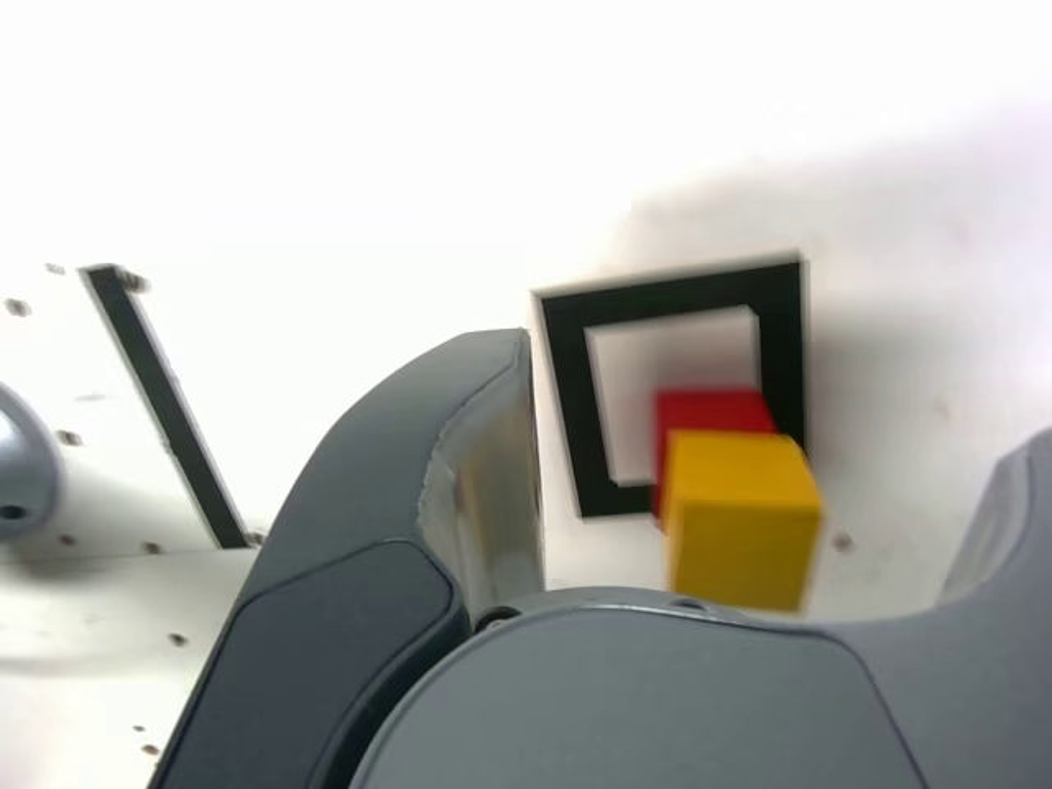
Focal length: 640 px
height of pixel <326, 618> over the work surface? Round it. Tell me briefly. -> It's 0.19 meters up.
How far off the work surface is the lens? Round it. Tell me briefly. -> The camera is at 0.24 meters.
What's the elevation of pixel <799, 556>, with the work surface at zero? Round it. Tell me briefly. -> Its height is 0.08 meters.
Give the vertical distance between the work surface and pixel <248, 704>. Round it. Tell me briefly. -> It's 0.20 meters up.
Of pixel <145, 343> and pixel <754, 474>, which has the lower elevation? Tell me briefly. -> It's pixel <145, 343>.
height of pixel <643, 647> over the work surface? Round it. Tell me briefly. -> Its height is 0.19 meters.
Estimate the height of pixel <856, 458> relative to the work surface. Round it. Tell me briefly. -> It's 0.00 meters up.
